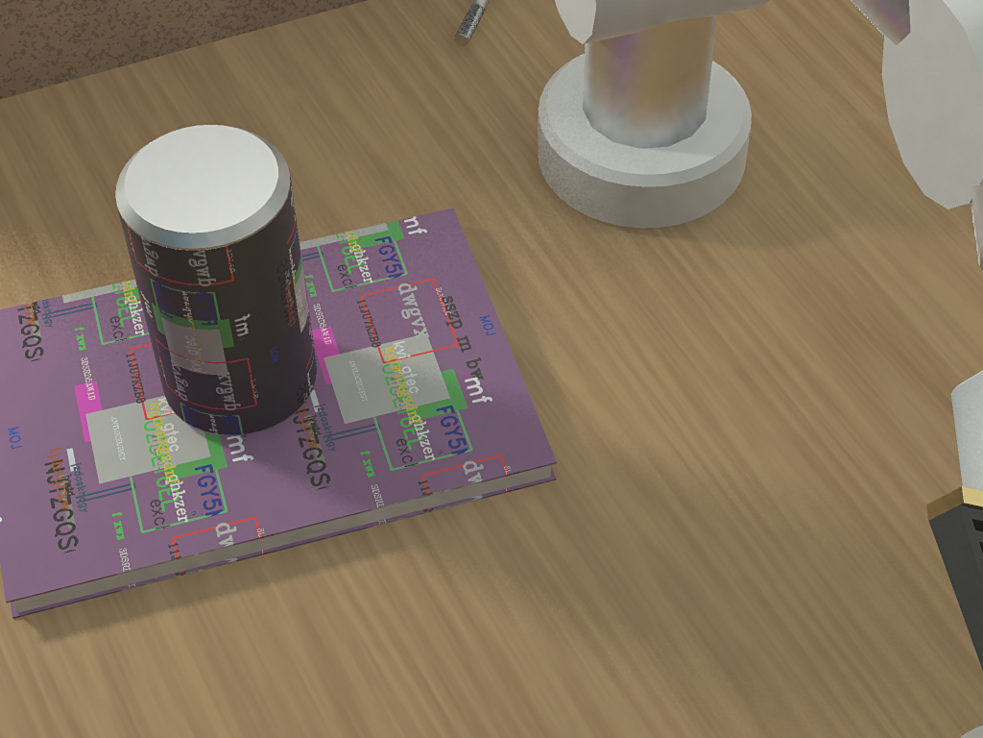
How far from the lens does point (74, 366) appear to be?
0.76m

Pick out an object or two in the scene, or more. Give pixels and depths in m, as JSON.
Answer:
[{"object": "bolt", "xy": [470, 21], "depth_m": 0.908}]

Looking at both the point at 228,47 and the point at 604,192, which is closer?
the point at 604,192

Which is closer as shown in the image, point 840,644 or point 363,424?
point 840,644

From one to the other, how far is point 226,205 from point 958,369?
0.33m

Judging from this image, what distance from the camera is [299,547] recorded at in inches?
28.11

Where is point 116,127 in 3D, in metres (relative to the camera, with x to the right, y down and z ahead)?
(-0.188, -0.121, 0.874)

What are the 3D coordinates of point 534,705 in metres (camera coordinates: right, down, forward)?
(0.016, 0.128, 0.667)

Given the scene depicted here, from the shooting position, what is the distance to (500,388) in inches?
29.49

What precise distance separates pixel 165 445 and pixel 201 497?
0.105 ft

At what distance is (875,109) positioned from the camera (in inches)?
34.51

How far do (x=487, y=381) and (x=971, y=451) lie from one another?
264 millimetres

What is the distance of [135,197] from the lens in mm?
653

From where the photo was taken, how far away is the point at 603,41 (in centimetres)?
77.5

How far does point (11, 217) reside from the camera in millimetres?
835

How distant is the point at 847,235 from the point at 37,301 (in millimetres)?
374

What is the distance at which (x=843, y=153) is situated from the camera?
0.86 m

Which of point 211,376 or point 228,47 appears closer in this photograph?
point 211,376
